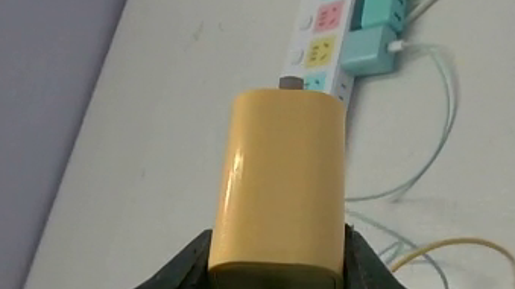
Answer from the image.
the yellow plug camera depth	11.7 cm
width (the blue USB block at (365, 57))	4.6 cm
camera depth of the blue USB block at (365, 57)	55.9 cm
